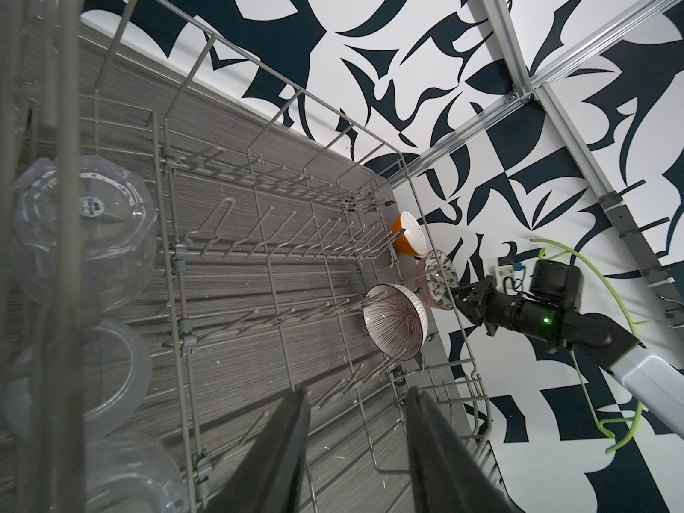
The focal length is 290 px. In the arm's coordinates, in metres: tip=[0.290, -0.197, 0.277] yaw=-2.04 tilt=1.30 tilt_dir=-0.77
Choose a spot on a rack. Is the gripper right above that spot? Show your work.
Rack: pixel (274, 212)
Spot straight below the gripper: (117, 466)
Error right in the picture ≈ 0.076 m
Error up in the picture ≈ 0.323 m
Picture right, in the arm's axes = (cos(yaw), sin(yaw)) = (cos(-2.04), sin(-2.04)) = (-0.452, -0.892)
Picture up, in the arm's axes = (-sin(yaw), cos(yaw)) = (0.892, -0.452)
Move = error right * picture right + error up * picture up = 0.076 * (-0.452, -0.892) + 0.323 * (0.892, -0.452) = (0.254, -0.214) m
New position = tip + move = (0.290, -0.197) + (0.254, -0.214) = (0.544, -0.411) m
Distance to move = sqrt(0.254^2 + (-0.214)^2) = 0.332 m
Lined up (within 0.02 m)? 0.332 >= 0.02, so no
